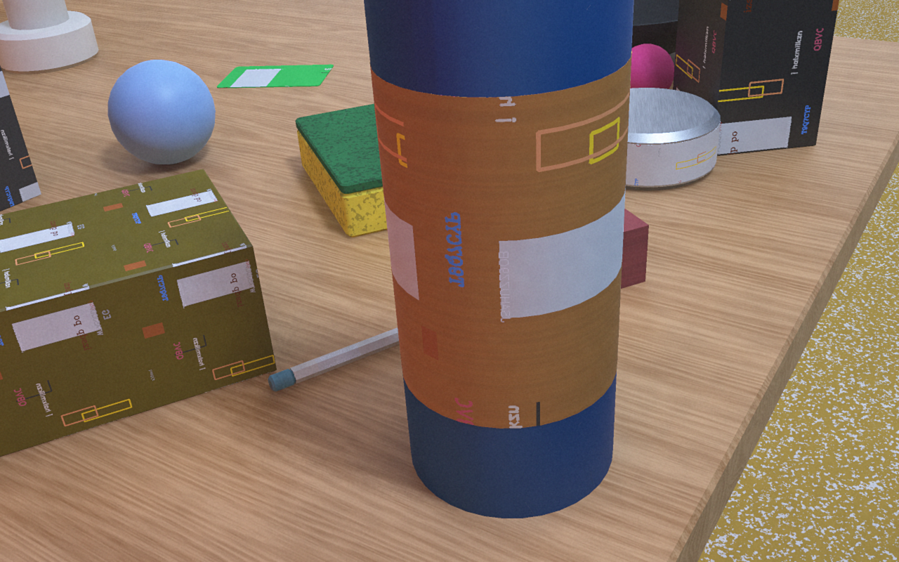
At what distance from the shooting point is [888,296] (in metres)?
1.527

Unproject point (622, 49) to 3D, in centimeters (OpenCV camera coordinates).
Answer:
(4.7, -6.3, 24.4)

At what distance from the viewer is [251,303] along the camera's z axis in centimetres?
37.0

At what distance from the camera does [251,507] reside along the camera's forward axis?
321mm

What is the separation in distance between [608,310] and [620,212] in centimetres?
3.2

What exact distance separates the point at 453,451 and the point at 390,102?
119 mm

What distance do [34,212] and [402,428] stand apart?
7.50 inches

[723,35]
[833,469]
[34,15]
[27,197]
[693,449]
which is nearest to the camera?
[693,449]

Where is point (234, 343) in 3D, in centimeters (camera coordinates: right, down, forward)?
(-8.9, 2.6, 37.5)

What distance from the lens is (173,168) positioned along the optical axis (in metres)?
0.590

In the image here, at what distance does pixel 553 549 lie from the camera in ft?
0.972

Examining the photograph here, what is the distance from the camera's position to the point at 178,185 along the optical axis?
0.412 m

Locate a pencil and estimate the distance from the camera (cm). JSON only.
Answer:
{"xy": [333, 360], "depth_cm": 38.5}

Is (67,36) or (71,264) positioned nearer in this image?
(71,264)

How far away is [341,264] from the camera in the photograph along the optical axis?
468mm

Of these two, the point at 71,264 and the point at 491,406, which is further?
the point at 71,264

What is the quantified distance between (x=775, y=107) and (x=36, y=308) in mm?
425

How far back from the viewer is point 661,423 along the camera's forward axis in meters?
0.346

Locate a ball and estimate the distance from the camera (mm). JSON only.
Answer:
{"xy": [651, 67], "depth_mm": 620}
